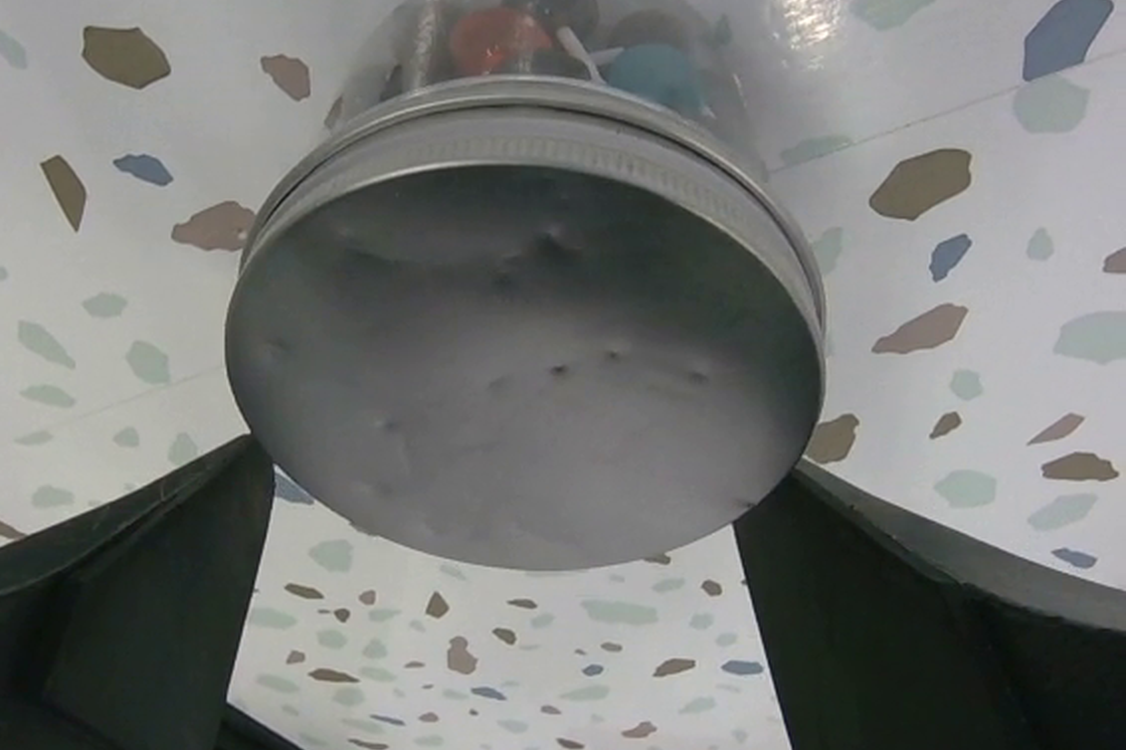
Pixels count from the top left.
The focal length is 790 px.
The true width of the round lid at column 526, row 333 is 7.5 cm.
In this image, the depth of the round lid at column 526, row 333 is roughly 9.8 cm.
